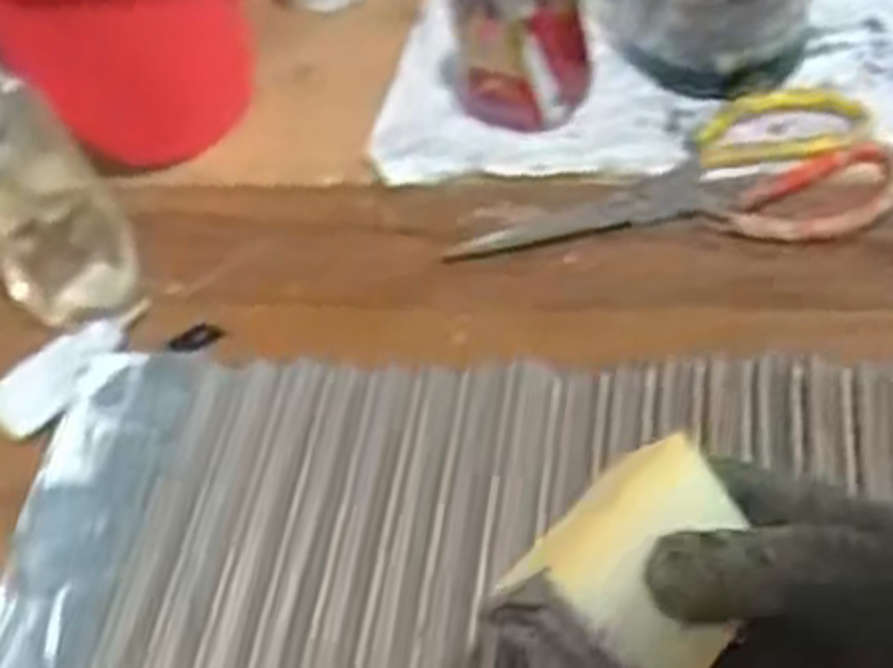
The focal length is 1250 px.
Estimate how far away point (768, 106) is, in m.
0.683
